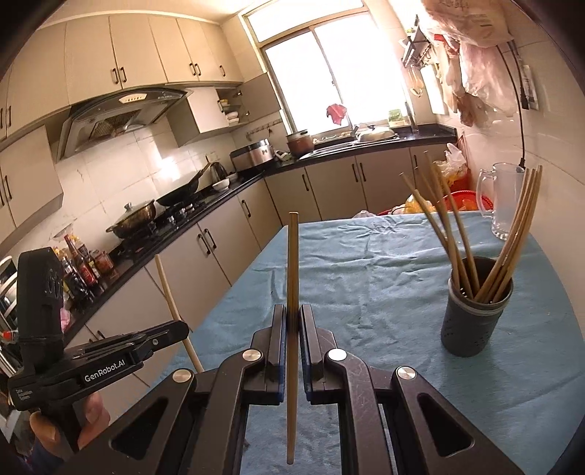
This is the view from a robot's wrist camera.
(1) How far from the spot at pixel x=276, y=242 is the spot at pixel x=429, y=315 (metres)? Return JSON.
Solution: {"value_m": 0.45}
(2) From this vantage point, how far off is the spot at pixel x=375, y=326 (metres)? Return JSON.
Solution: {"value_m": 0.30}
(3) Is it the spot at pixel x=429, y=315 or the spot at pixel x=314, y=436 that's closer to the camera? Return JSON.
Solution: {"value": "spot at pixel x=314, y=436"}
(4) Depth reading at the spot at pixel x=276, y=242 (metres)? Return JSON.
Solution: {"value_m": 0.64}
(5) Give me the range from the camera to the spot at pixel x=326, y=295. Report lengths in metres. Return JSON.
Solution: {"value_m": 0.39}
(6) Tell me how far into the scene the spot at pixel x=435, y=144 sits, measured from the camera. Report lengths in metres. Return JSON.
Solution: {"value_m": 1.04}
